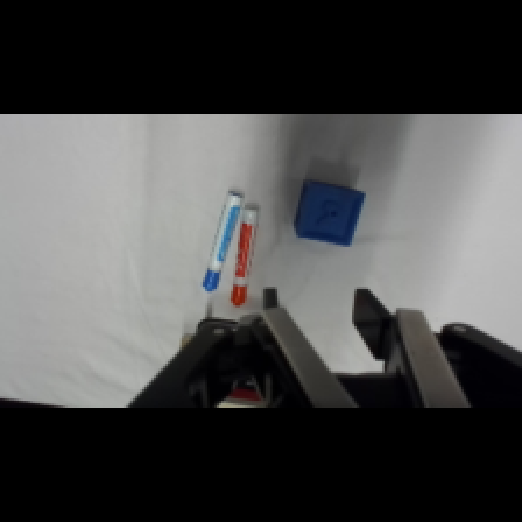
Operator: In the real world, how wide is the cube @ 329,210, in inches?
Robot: 2.2in
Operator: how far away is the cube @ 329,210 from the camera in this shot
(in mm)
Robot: 268mm
